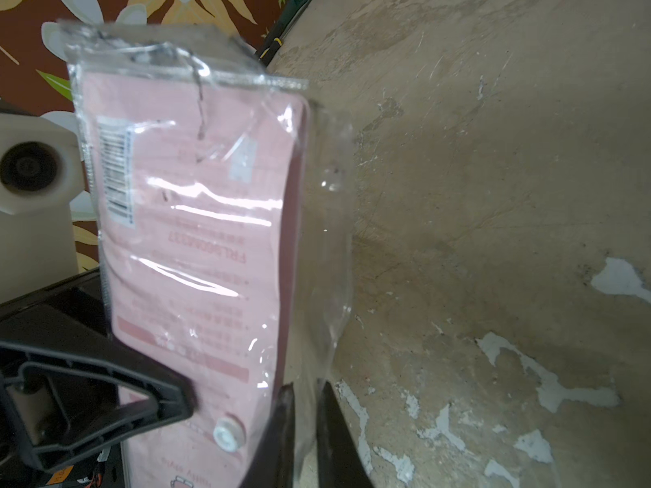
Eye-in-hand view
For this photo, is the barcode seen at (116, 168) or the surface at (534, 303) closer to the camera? The barcode seen at (116, 168).
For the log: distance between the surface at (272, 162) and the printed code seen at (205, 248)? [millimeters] 35 millimeters.
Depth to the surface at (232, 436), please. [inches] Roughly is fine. 4 inches.
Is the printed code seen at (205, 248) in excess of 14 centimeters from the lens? Nope.
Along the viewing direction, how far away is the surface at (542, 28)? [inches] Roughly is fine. 10 inches.
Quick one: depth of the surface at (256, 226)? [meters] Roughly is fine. 0.07 meters.
